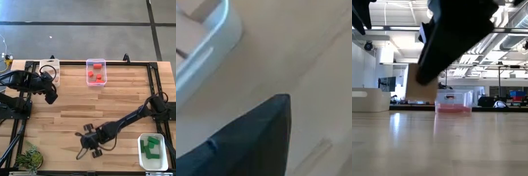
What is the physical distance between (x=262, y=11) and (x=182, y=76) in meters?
0.099

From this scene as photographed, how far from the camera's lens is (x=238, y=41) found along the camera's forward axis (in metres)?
0.351

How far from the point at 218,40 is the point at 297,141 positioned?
0.373ft

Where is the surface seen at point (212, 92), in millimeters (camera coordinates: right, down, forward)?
(-44, 3, 352)

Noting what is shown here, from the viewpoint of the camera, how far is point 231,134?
0.082 m

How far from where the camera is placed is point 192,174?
67mm

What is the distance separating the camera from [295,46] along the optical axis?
13.38 inches

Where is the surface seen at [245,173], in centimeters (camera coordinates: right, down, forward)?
(-0.3, 1.5, 7.0)

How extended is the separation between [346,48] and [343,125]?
7.0 centimetres

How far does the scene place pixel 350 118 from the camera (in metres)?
0.326

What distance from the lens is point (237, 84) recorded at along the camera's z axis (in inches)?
13.70

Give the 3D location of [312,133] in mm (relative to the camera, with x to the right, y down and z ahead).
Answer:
(44, 40, 332)

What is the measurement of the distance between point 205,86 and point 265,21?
0.081 m

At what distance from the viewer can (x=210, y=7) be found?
13.40 inches

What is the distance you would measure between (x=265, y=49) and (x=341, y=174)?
131 mm

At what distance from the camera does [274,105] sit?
3.88 inches

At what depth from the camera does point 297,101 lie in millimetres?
337

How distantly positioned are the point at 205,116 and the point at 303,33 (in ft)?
0.379

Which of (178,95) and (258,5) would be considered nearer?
(178,95)
